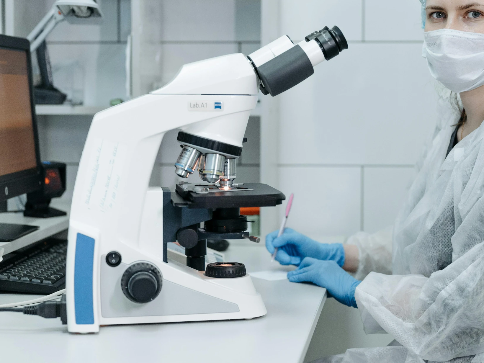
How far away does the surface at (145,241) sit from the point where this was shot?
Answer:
Estimated at 0.945 meters.
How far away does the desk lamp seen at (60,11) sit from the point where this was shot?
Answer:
Estimated at 1.378 meters.
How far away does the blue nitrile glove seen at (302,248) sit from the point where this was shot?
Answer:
Estimated at 1.263 meters.
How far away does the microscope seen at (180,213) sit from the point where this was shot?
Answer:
Estimated at 0.963 meters.
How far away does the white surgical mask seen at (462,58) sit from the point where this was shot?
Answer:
Estimated at 1.095 meters.
